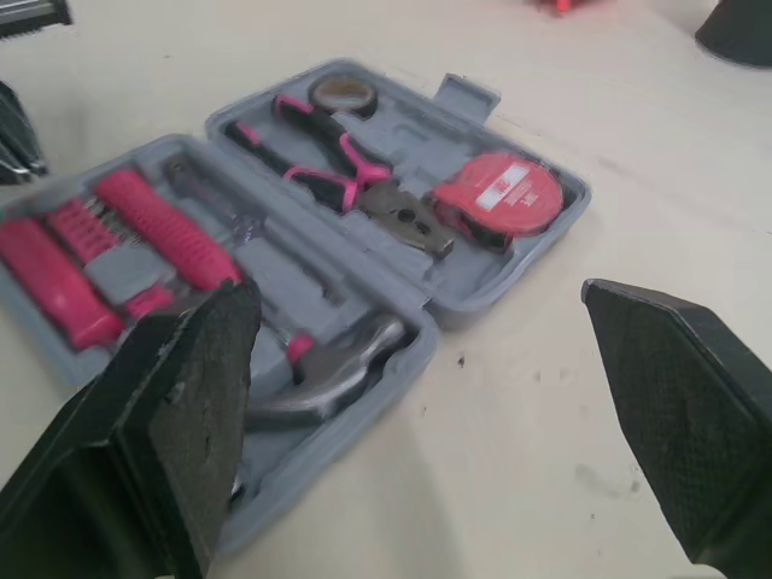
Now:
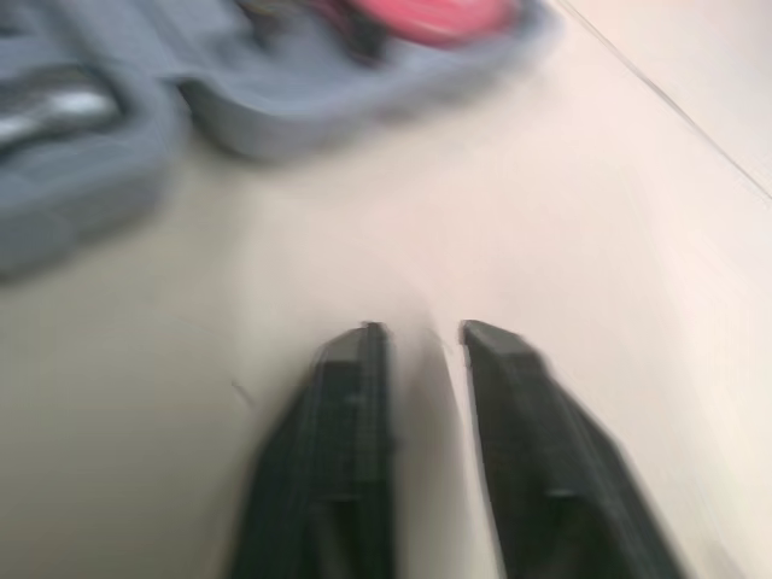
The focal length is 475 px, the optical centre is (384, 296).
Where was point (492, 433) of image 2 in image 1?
on the gripper
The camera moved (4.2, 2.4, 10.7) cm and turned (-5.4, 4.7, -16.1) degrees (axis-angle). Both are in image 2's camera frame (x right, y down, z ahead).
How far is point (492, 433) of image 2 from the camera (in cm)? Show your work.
Same point in image 1: it moves with the camera, so can't triangulate
Depth by eye ~ 7.7 cm
